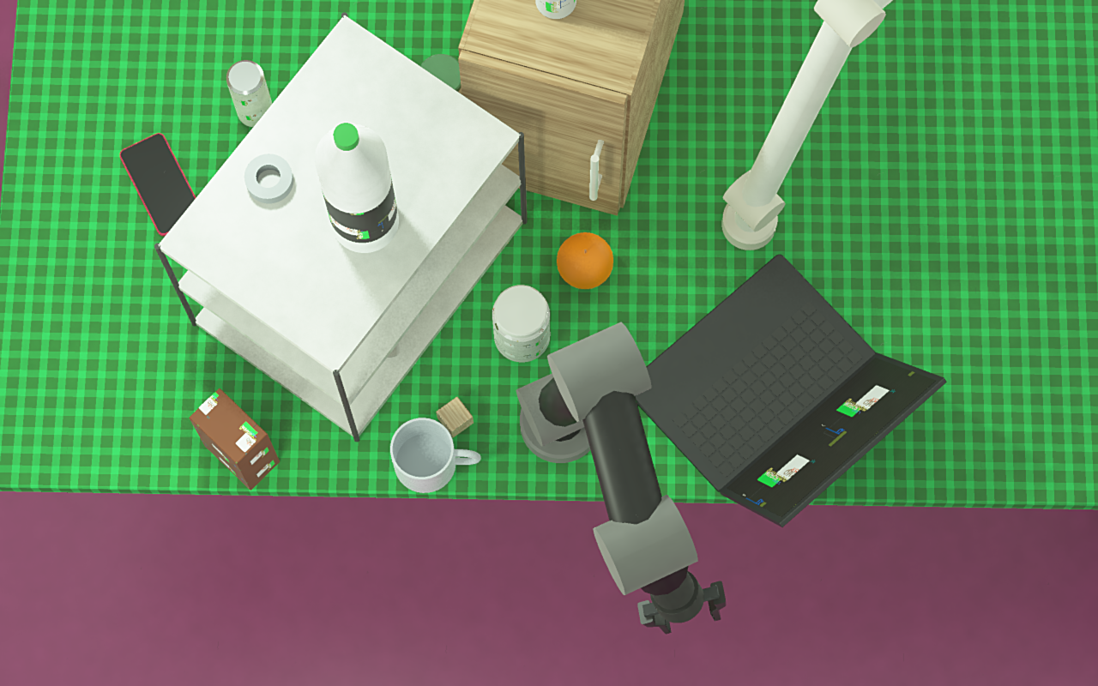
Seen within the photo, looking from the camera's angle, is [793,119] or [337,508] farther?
[337,508]

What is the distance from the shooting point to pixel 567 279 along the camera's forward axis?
11.730 feet

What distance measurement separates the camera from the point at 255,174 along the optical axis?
3.281 meters

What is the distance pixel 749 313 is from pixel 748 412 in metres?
0.147

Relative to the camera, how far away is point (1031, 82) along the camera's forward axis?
145.87 inches

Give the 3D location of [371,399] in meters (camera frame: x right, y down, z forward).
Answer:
(-0.249, 0.079, 3.559)

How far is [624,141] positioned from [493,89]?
203 mm

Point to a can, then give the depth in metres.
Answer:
(248,91), 3.563 metres

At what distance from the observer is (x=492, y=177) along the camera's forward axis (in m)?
3.475

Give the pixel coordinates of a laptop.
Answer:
[778, 394]

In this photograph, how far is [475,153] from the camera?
3308mm

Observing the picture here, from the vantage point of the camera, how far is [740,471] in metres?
3.530

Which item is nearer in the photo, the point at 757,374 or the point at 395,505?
the point at 757,374

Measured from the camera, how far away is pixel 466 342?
11.801ft

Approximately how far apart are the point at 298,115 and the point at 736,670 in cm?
147.9

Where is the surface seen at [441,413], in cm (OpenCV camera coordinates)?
(-15.0, 9.9, 353.0)

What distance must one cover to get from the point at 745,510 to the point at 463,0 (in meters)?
1.144

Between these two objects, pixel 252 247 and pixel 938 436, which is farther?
pixel 938 436

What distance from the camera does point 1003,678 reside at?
4.329 meters
